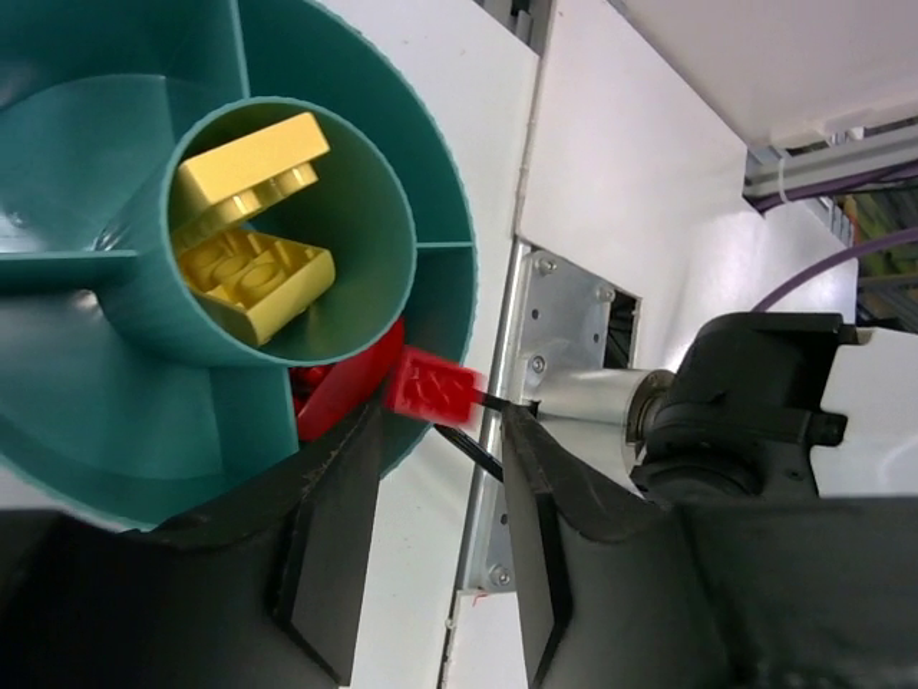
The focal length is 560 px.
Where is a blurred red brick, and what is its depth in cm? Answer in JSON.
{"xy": [438, 388], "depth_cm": 16.5}
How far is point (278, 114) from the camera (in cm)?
12.9
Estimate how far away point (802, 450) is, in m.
0.192
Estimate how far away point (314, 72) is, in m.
0.183
